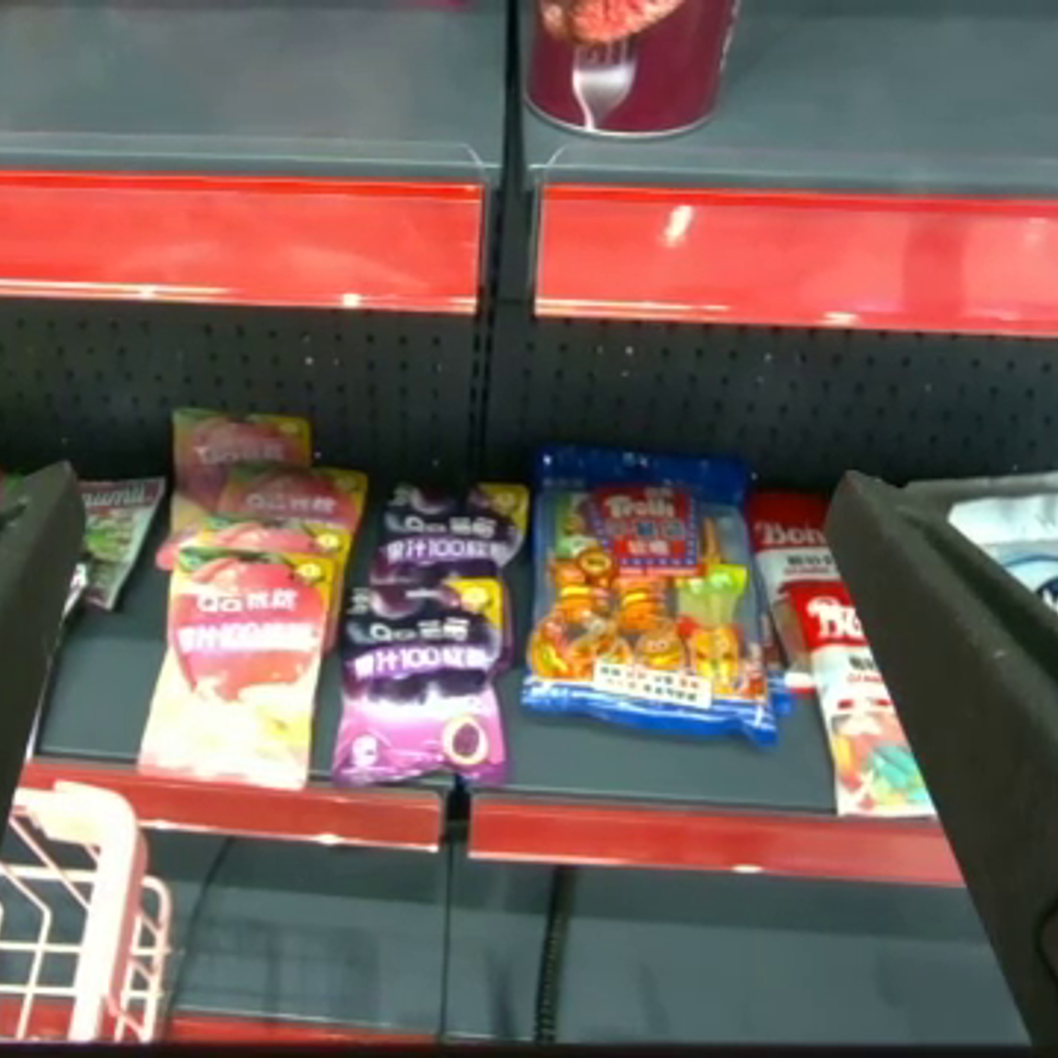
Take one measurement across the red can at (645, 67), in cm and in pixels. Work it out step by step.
Physical span ≈ 6.6 cm
Endpoints: (530, 67), (721, 67)
Span in pixels = 721 − 530 = 191 px
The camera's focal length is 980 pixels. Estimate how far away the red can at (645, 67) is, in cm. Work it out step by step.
Depth = focal length × physical span / span in pixels = 980 × 6.6 / 191 = 33.9 cm
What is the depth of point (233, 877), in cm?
96.9
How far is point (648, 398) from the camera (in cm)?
74.5
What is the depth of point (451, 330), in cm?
71.5
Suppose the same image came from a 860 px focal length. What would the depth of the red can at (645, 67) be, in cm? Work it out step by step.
Depth = focal length × physical span / span in pixels = 860 × 6.6 / 191 = 29.7 cm
